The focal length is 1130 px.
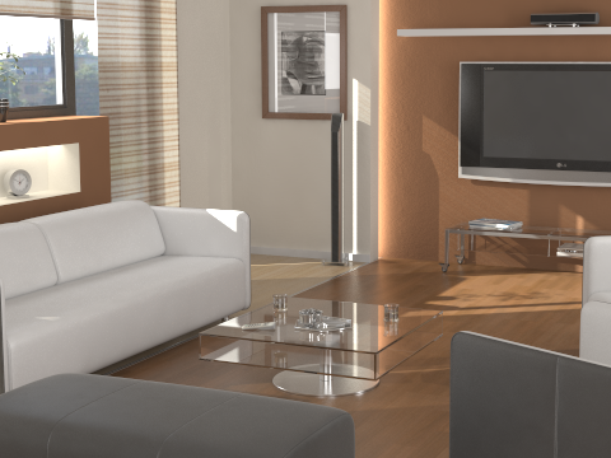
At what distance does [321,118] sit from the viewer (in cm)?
881

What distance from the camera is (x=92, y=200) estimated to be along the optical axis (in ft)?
24.4

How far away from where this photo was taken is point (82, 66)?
7.80 metres

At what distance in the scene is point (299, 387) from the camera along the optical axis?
214 inches

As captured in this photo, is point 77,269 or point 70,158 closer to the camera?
point 77,269

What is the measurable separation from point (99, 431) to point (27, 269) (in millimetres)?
2272

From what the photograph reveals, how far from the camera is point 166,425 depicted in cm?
385

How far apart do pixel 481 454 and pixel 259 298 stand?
3871mm

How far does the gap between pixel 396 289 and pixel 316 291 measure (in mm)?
556

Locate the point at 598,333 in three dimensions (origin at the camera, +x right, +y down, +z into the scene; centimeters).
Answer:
(110, 39, 421)

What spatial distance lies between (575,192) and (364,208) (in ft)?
5.33

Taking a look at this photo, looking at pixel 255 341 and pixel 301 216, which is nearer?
pixel 255 341

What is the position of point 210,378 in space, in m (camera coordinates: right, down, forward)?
(-0.47, 0.74, 5.65)

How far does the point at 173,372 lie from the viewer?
5772mm

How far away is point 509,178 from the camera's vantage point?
8.41 metres

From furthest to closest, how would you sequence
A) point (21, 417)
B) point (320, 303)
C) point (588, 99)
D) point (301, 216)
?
point (301, 216) > point (588, 99) > point (320, 303) > point (21, 417)

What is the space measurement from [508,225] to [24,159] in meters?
3.41

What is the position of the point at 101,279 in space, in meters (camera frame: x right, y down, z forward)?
(-1.12, 0.28, 6.27)

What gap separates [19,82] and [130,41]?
36.4 inches

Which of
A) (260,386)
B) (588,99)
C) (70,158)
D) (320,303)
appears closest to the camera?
(260,386)

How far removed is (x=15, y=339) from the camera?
16.5 feet

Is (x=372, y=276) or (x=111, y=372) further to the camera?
(x=372, y=276)

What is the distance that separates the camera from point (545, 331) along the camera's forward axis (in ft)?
21.4
